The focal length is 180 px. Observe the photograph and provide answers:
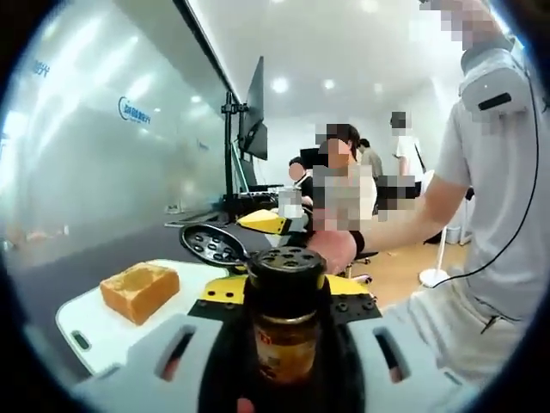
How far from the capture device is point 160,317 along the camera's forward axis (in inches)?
5.32

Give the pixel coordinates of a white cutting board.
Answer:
(90, 331)

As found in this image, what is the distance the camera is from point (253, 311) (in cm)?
7.9

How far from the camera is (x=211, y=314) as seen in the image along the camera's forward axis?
63mm

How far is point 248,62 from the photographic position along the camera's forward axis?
1.58 m

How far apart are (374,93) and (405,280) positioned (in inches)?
98.55

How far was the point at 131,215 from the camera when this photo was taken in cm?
58.0

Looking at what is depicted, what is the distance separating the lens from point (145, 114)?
630 mm

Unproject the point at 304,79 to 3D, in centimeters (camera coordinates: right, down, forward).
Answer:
(32.0, -155.5, 197.5)

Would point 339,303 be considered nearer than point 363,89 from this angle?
Yes

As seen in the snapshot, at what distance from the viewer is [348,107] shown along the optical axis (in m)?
2.63

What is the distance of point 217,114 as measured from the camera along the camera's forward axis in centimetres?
171.6

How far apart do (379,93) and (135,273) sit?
10.038ft

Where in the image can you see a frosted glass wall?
(94, 146)

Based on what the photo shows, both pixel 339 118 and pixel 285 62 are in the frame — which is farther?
pixel 339 118

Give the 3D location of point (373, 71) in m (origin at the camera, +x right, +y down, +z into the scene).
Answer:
(1.162, -1.586, 1.620)

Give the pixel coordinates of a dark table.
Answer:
(51,280)

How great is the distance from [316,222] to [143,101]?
92.8cm

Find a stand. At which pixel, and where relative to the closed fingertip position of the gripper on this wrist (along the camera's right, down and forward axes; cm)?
(229,155), offset (-26.6, -28.8, 80.8)

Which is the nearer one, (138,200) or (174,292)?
(174,292)

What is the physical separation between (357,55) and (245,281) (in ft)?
7.36

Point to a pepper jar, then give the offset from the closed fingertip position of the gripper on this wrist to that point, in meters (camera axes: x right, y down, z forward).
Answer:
(284, 320), offset (0.004, 0.007, -0.052)
